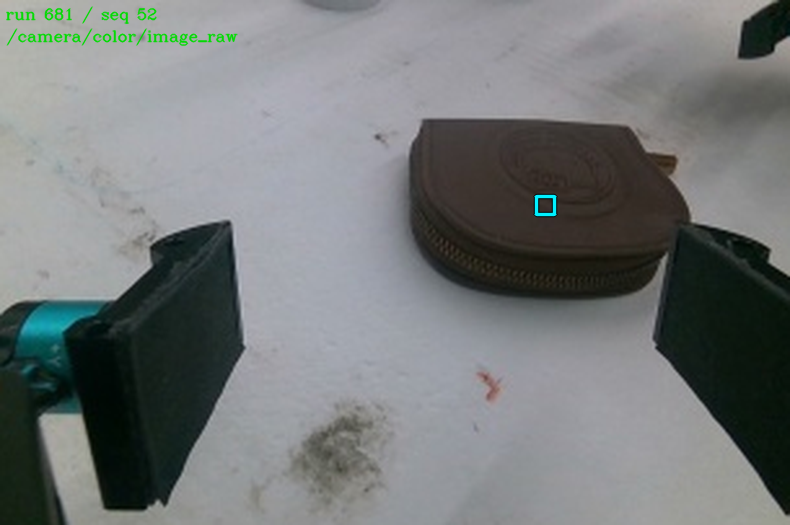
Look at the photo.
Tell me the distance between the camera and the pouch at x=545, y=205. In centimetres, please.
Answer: Looks like 20.9 cm.
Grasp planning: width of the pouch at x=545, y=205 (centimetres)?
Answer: It's about 10.9 cm across.
